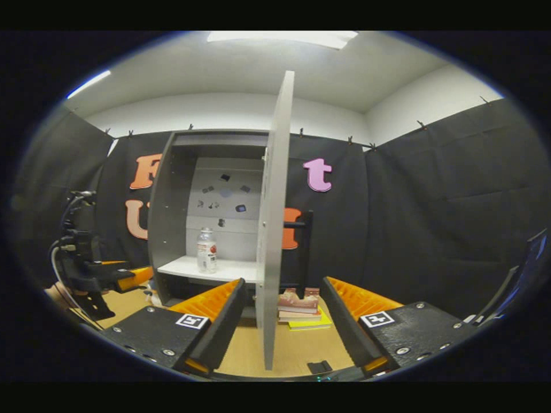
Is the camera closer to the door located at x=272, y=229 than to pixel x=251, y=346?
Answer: Yes.
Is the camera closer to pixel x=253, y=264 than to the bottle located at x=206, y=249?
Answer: No.
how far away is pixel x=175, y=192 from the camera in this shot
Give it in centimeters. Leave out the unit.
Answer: 68.3
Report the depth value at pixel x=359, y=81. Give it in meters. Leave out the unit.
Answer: 1.398
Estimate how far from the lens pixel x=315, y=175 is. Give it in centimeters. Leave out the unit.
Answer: 114.0
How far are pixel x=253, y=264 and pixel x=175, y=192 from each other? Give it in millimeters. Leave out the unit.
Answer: 504
